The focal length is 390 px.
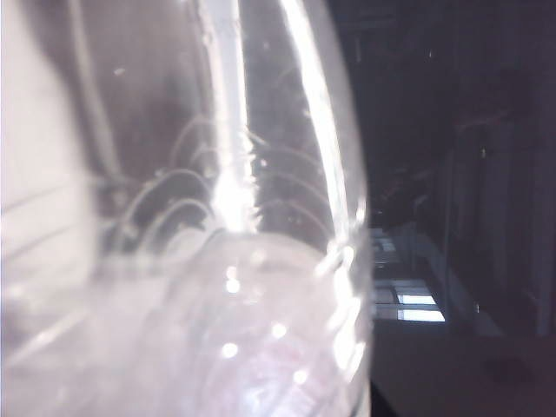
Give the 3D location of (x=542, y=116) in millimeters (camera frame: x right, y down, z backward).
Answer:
(286, -100, -438)

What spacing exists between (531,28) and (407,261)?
0.292 metres

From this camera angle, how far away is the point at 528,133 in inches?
17.47

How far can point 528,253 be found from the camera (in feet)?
1.553

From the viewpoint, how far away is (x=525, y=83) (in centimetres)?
43.3

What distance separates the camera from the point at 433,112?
1.494 ft

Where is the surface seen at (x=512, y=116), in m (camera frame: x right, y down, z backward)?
(0.255, -0.101, -0.443)

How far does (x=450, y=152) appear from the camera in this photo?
0.463 metres

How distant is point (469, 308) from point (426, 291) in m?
0.057

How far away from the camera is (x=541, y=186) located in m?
0.454

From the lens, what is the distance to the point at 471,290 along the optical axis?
0.496 m

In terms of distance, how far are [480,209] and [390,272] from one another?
0.431 feet

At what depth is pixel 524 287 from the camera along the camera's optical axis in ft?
1.582

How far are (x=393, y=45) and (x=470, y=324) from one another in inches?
13.86

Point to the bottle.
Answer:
[218, 261]
